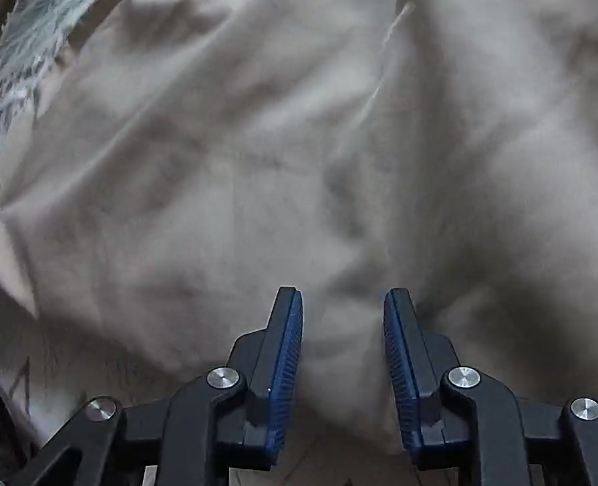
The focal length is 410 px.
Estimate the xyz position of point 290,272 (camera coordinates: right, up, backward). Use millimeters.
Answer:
(-3, -11, -156)

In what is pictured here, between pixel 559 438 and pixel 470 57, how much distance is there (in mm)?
127

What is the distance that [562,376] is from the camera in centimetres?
9.9

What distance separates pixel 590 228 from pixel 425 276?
0.054m

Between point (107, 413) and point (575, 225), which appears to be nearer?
point (107, 413)

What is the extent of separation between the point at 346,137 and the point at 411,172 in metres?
0.036

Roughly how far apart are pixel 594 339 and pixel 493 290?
0.034m

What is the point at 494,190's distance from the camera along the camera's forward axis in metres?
0.116

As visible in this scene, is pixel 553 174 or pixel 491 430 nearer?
pixel 491 430

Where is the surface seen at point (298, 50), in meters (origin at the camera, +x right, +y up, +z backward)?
(-0.002, 0.092, -0.189)

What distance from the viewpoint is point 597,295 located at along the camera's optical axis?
9.3 centimetres

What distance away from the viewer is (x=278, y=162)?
0.577 feet

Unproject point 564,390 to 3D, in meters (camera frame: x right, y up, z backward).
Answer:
(0.073, -0.045, -0.098)

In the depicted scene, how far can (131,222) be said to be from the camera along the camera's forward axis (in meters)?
0.201

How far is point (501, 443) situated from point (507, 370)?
0.057 m

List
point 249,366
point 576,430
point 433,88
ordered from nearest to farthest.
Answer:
point 576,430 < point 249,366 < point 433,88

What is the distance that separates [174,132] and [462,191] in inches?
5.77

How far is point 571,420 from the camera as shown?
0.064 metres

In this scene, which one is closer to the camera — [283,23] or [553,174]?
[553,174]

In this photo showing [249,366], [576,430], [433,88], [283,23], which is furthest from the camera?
[283,23]

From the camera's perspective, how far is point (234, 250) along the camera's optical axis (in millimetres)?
171

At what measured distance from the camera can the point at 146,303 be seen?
18.2cm

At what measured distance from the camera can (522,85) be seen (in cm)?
12.3
